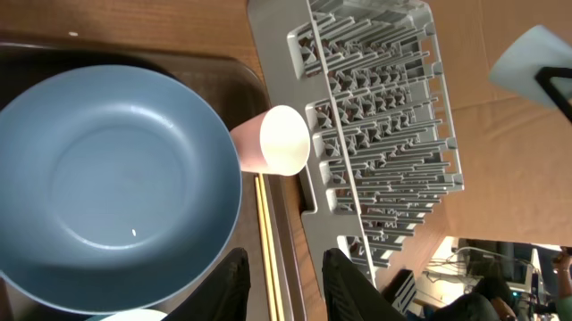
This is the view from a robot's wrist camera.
Is the tray seen at 34,58's pixel x-coordinate greater than half the image width?
No.
With the least rotation, the arm should get the tray seen at 34,58 off the edge of the image. Should the camera yaw right or left?
Right.
